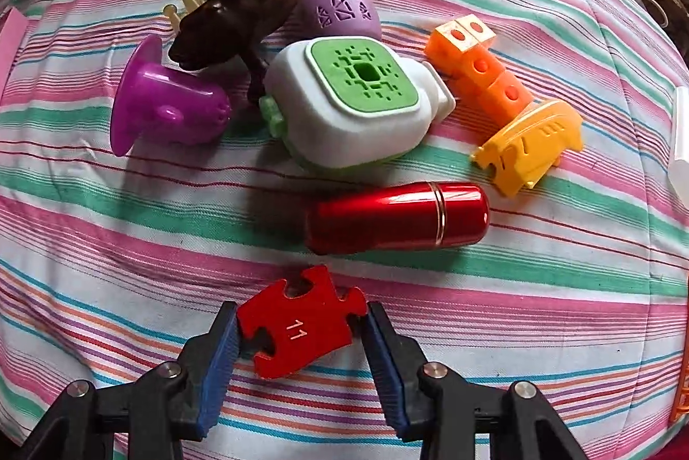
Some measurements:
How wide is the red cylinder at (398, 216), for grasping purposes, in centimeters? That'd be about 2.4 centimeters.
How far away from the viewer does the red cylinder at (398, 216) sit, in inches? It's roughly 4.4 inches from the lens.
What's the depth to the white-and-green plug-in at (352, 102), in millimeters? Close to 97 millimeters.
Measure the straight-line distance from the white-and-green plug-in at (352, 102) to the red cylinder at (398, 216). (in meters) approx 0.044 meters
